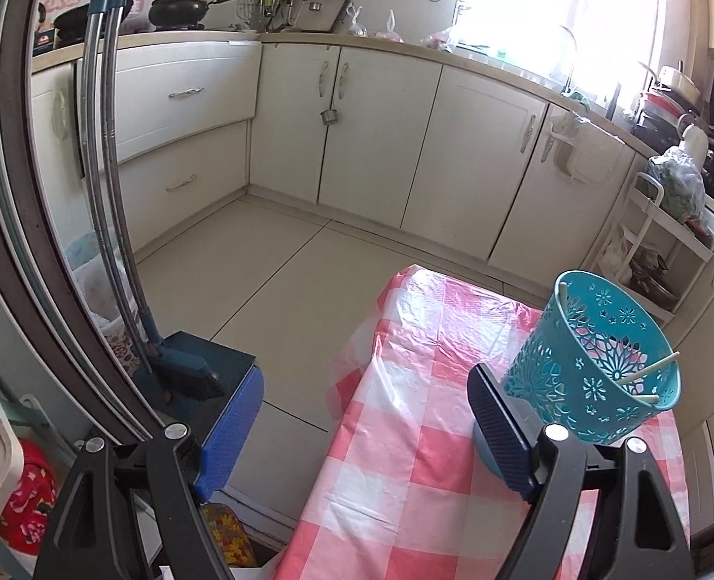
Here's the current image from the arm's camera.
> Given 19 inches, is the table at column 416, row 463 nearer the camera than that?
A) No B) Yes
B
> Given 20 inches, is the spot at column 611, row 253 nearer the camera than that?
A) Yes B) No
B
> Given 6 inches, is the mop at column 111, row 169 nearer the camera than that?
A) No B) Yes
A
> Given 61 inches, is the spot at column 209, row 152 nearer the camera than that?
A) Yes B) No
A
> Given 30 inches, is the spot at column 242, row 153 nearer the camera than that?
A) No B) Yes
A
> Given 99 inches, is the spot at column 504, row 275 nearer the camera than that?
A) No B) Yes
B
